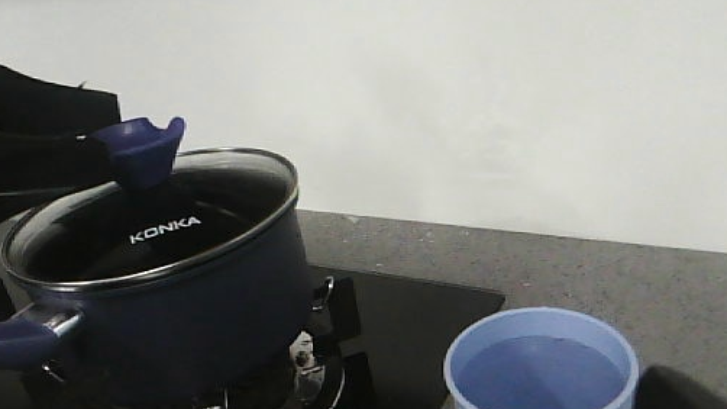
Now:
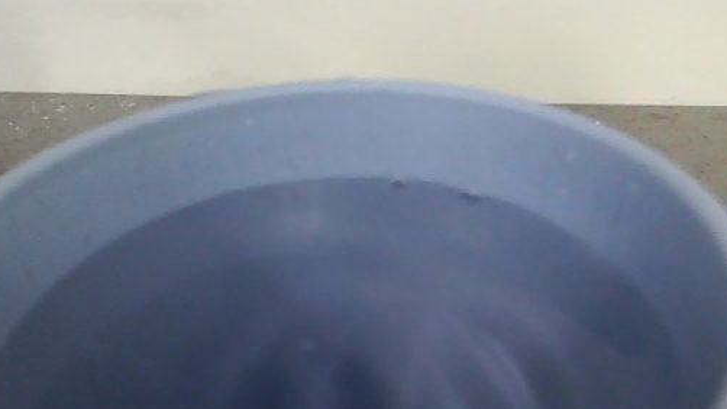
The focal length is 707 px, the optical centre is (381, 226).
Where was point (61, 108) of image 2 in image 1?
[429, 233]
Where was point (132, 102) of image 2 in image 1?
[468, 232]
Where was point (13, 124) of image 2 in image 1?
[405, 243]
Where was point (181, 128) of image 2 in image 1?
[504, 316]
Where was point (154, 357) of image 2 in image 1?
[490, 389]
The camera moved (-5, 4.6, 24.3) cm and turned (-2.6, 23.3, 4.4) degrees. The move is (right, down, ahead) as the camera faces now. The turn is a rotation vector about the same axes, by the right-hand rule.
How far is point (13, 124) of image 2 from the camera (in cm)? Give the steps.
Match in image 1: (405, 243)
Lens distortion: small
Without the rotation = (405, 243) rotated by (2.6, -23.3, -4.4) degrees = (105, 220)
Parallax in y = 220 − 124 = 96 px
Pixels from centre = 220 − 226 = -6 px
Depth = (focal length × move down − pixels from centre × move ahead) ÷ parallax = (707 × 4.6 − (-6) × 24.3) ÷ 96 = (3252.2 − (-145.8)) ÷ 96 = 3398 ÷ 96 = 35.4 cm
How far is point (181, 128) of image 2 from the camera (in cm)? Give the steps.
Match in image 1: (504, 316)
Lens distortion: small
Without the rotation = (504, 316) rotated by (2.6, -23.3, -4.4) degrees = (218, 285)
Parallax in y = 285 − 128 = 157 px
Pixels from centre = 285 − 226 = 59 px
Depth = (focal length × move down − pixels from centre × move ahead) ÷ parallax = (707 × 4.6 − 59 × 24.3) ÷ 157 = (3252.2 − 1433.7) ÷ 157 = 1818.5 ÷ 157 = 11.6 cm
